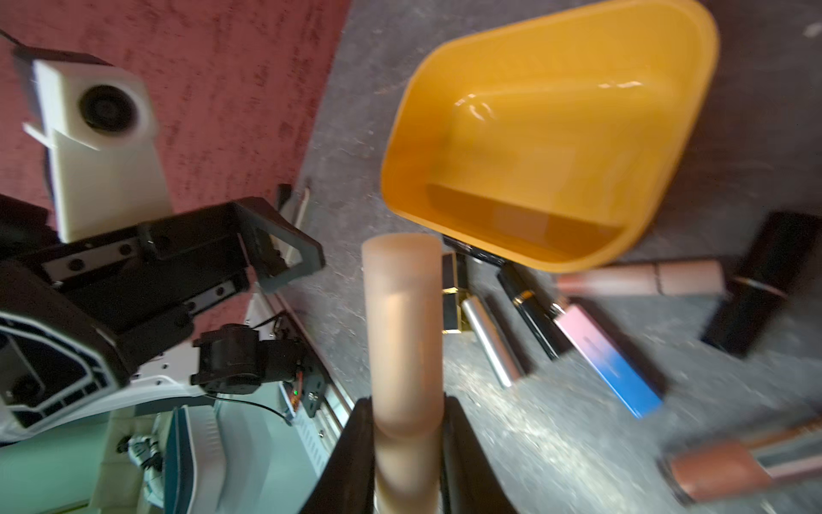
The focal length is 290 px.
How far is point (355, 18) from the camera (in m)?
0.585
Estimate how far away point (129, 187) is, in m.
0.161
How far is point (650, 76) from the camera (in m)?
0.201
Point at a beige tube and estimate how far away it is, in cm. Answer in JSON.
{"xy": [400, 258], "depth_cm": 7.0}
